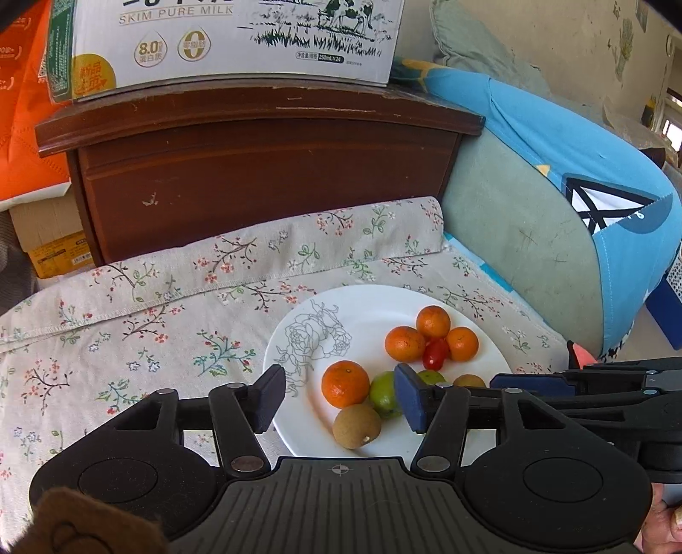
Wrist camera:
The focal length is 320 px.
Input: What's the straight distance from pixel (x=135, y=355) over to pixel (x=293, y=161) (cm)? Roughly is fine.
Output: about 23 cm
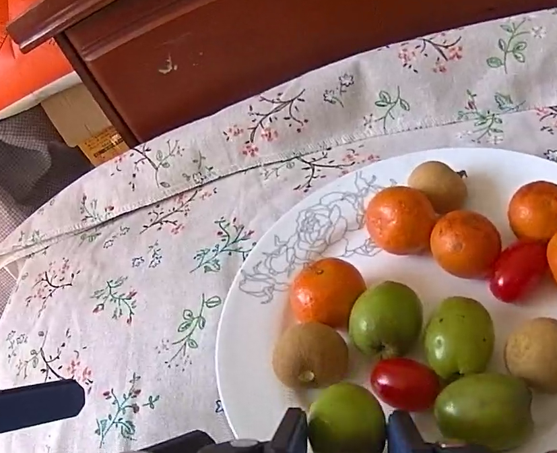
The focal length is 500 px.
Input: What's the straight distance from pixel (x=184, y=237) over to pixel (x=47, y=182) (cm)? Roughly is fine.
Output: about 35 cm
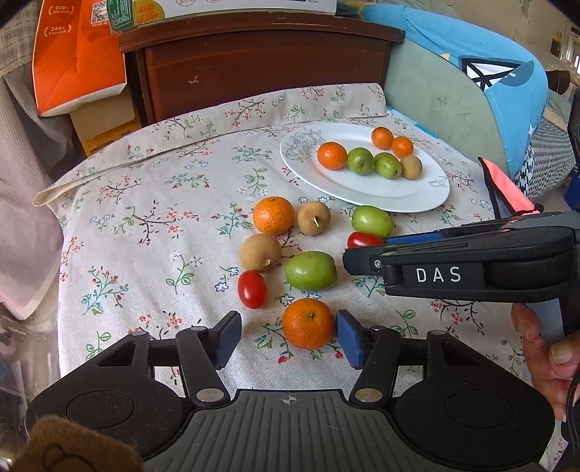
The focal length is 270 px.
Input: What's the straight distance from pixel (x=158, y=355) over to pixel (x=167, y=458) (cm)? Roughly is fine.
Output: about 5 cm
